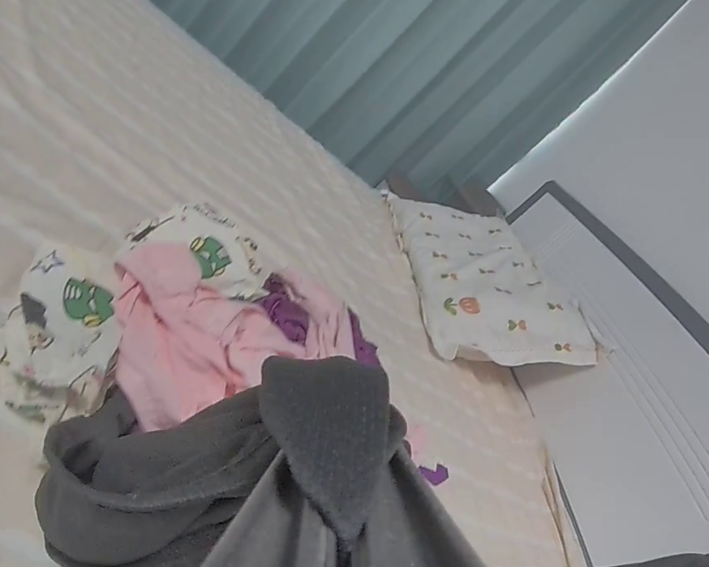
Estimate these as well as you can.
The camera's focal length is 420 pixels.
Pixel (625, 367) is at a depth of 83.4 centimeters.
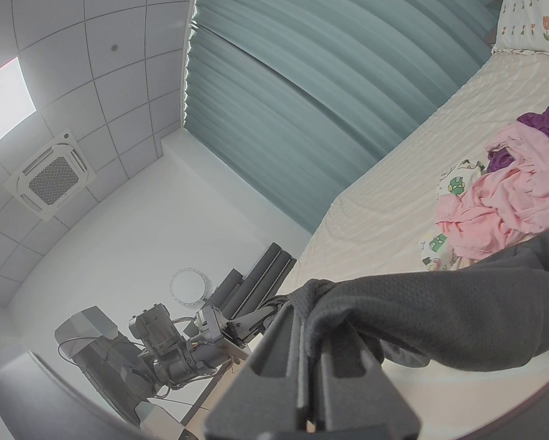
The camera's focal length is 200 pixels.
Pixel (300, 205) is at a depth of 279.0 centimeters.
